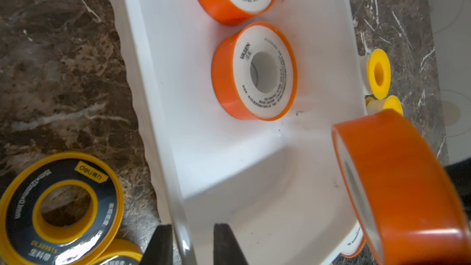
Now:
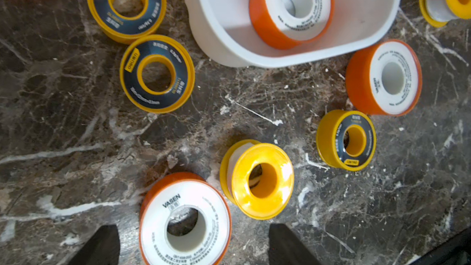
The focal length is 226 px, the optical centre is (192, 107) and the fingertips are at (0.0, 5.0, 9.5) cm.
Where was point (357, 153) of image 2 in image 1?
out of view
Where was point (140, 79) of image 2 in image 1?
out of view
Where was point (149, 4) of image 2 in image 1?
[100, 208]
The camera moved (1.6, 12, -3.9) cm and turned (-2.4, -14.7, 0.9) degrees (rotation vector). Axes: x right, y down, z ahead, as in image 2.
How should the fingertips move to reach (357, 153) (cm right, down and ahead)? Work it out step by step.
In image 1: out of view, so can't triangulate
Depth: about 21.8 cm
Right of the camera: about 16.0 cm
Down from the camera: about 4.2 cm
Offset = (right, down, depth) - fingertips = (16.0, 4.2, 21.8) - (0.0, 5.0, 9.5) = (16.0, -0.8, 12.3) cm
Would closing now pinch that exact spot? no
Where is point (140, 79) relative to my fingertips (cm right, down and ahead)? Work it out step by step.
In image 1: out of view, so can't triangulate
Depth: about 16.9 cm
Right of the camera = (x - centre x) * depth / focal length = (140 - 192) * 16.9 / 226 = -3.9 cm
Down from the camera = (y - centre y) * depth / focal length = (79 - 107) * 16.9 / 226 = -2.1 cm
Offset = (right, down, depth) - fingertips = (-3.9, -2.1, 16.9) - (0.0, 5.0, 9.5) = (-3.9, -7.1, 7.4) cm
Would closing now pinch that exact spot? no
